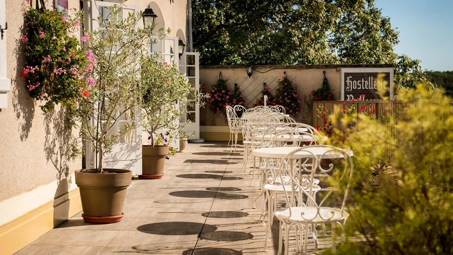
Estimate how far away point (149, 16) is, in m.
6.582
